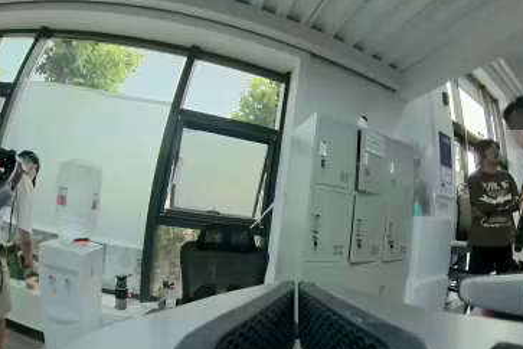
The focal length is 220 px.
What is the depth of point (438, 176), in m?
2.295
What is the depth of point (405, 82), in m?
2.132
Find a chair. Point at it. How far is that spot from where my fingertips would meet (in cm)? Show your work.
Where the fingertips would meet: pixel (305, 280), depth ≈ 11.0 cm
Chair: pixel (222, 260), depth ≈ 119.9 cm
Forward = object depth - fingertip depth = 119.9 - 11.0 = 108.9 cm
Right of the fingertips ≈ -40.3 cm
Down from the fingertips ≈ 41.6 cm
Straight-line distance = √(forward² + right² + down²) = √(108.9² + (-40.3)² + 41.6²) = 123.3 cm
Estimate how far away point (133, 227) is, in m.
1.447
